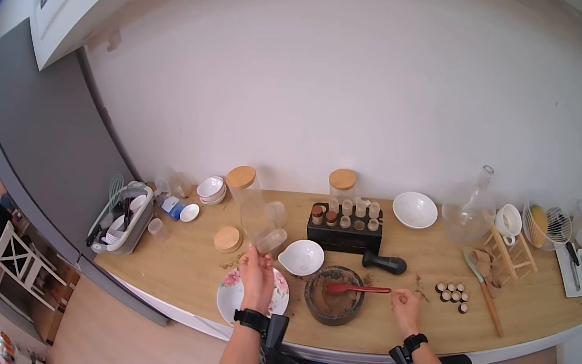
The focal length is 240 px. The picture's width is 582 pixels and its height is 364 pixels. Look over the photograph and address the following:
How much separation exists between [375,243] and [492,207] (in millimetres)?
391

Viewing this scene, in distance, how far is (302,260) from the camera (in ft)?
2.156

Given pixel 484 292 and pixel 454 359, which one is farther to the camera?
pixel 454 359

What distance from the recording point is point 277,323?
0.389m

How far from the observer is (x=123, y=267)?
2.475 feet

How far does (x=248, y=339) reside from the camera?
1.181ft

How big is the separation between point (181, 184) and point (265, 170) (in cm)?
42.0

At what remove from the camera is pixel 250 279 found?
0.443 m

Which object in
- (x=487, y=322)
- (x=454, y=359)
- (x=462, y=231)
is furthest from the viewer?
(x=454, y=359)

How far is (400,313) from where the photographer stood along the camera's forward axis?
0.443 metres

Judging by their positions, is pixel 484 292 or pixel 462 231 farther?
pixel 462 231

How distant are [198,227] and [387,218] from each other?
0.671 metres

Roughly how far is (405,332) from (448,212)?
1.317 feet

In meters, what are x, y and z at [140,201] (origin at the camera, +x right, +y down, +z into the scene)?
(-0.636, 0.070, 0.868)

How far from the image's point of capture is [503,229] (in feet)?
1.686

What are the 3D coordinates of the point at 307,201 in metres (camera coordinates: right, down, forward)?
(0.059, 0.068, 0.868)

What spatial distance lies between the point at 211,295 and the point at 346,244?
0.423 m

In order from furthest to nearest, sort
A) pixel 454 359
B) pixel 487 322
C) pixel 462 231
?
pixel 454 359 > pixel 462 231 > pixel 487 322

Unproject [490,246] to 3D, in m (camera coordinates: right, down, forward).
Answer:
(0.640, 0.197, 0.560)

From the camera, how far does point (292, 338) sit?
1.660ft

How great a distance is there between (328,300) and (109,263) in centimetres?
91.5

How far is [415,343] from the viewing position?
35.9 centimetres
